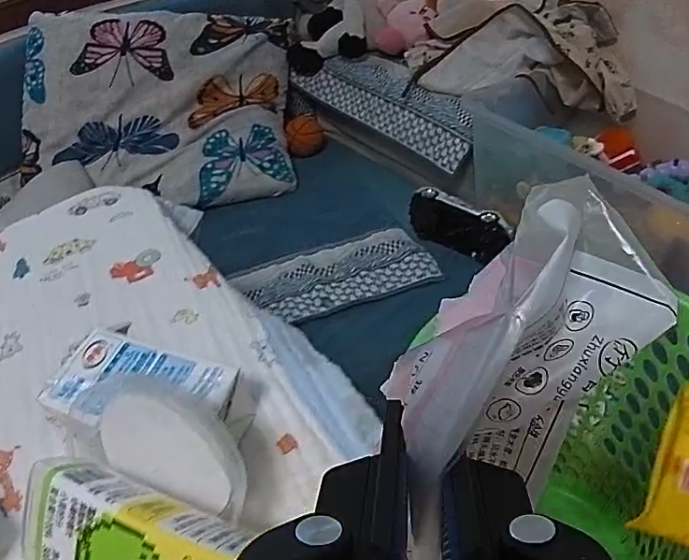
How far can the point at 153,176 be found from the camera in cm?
105.6

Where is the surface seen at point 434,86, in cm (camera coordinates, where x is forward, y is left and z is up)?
(101.1, -16.0, 35.7)

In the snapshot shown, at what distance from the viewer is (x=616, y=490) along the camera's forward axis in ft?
1.529

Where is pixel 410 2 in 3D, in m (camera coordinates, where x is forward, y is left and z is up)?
(1.119, -0.129, 0.590)

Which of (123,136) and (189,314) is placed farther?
(123,136)

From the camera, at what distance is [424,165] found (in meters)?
1.044

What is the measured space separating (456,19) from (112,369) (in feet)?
3.128

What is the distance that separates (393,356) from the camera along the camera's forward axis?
30.18 inches

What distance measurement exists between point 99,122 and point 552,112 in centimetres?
85.3

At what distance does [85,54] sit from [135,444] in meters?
1.009

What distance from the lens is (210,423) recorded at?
25.3 centimetres

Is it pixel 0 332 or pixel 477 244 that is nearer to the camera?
pixel 0 332

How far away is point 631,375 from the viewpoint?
418mm

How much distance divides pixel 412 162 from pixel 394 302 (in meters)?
0.353

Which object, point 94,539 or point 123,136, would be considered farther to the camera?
point 123,136

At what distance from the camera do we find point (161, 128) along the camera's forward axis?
108.9 cm

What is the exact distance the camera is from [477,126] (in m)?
0.826

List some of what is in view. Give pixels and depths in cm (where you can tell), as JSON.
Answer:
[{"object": "tape roll", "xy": [173, 453], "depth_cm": 25.7}, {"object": "green mesh basket", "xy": [612, 416]}]
